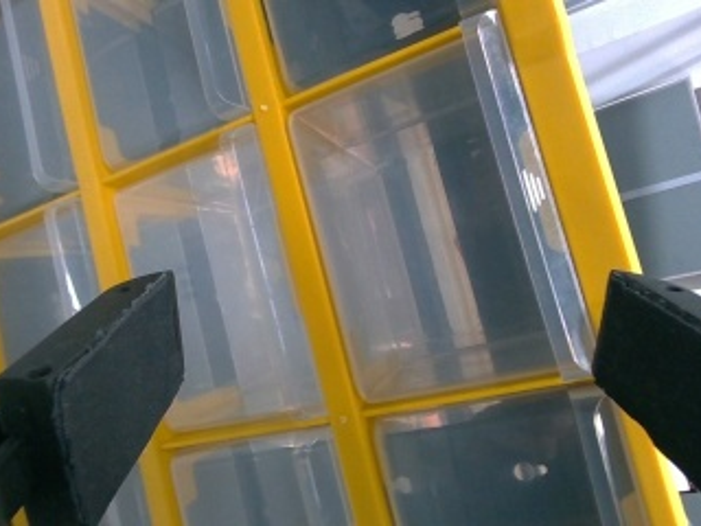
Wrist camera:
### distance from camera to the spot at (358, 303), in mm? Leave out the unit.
175

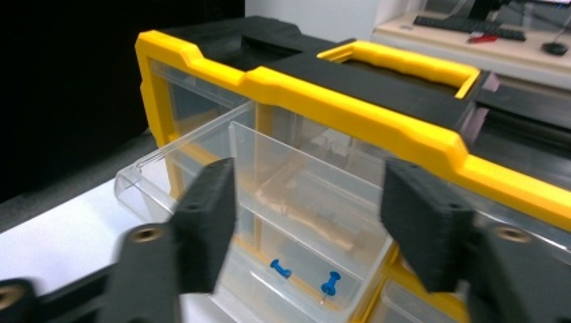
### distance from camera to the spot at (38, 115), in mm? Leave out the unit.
1172

